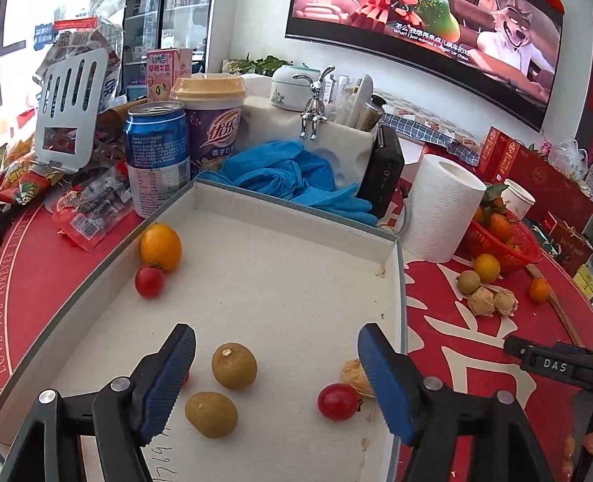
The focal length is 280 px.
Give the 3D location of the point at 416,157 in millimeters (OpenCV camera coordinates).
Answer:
(733, -510, 1507)

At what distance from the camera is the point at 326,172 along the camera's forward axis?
29.9 centimetres

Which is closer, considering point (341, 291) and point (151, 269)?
point (151, 269)

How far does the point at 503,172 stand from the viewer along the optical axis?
116.4 cm

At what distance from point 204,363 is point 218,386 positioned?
1.8cm

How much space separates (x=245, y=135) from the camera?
0.307m

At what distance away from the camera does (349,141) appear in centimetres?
28.2

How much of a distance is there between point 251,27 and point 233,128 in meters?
1.943

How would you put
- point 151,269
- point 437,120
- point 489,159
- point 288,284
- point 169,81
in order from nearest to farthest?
point 151,269 < point 288,284 < point 169,81 < point 489,159 < point 437,120

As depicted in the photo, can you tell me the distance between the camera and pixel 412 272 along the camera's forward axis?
0.877 feet

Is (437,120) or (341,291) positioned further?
(437,120)

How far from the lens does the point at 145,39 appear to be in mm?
1553

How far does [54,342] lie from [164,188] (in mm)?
167

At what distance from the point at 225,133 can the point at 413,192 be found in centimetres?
20.9

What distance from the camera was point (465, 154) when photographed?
1366mm

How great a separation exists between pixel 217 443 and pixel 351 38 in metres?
1.946

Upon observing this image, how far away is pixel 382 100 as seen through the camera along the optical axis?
0.854ft

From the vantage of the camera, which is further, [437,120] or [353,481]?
[437,120]

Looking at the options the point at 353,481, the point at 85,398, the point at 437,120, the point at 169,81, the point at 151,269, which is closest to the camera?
the point at 85,398

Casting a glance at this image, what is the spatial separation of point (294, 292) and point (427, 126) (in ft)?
5.045

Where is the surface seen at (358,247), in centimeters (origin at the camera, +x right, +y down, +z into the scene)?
(6.0, 0.5, 26.0)

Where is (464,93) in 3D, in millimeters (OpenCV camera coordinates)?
(1144, -998, 1403)

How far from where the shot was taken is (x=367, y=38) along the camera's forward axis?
1.368 meters
